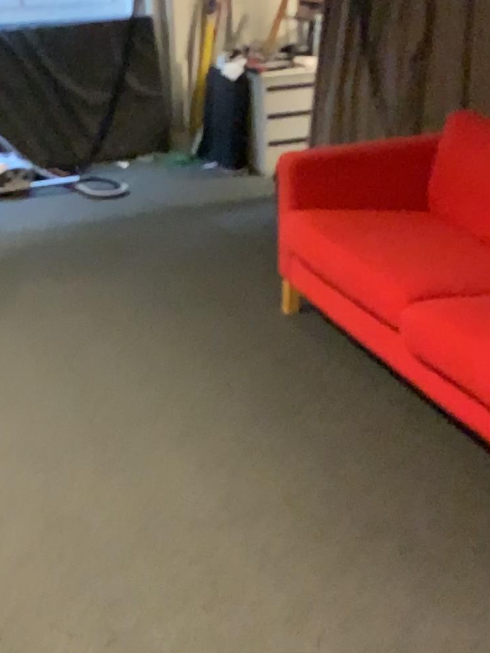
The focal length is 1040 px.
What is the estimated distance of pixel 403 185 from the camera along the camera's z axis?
13.1 feet

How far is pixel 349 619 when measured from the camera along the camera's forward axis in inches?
92.8

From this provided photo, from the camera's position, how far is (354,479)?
9.53 feet

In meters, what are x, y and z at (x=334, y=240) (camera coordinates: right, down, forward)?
(0.31, -0.30, 3.59)

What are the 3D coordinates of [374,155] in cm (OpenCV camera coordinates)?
(50, -66, 397)

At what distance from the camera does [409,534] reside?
2648 millimetres

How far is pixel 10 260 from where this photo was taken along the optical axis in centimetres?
471

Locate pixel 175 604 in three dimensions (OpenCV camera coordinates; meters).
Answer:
(-0.16, 0.63, 2.42)

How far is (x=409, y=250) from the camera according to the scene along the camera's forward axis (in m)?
3.43

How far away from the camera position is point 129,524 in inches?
107

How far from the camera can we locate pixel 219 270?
14.9ft

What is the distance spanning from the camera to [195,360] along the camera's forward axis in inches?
145
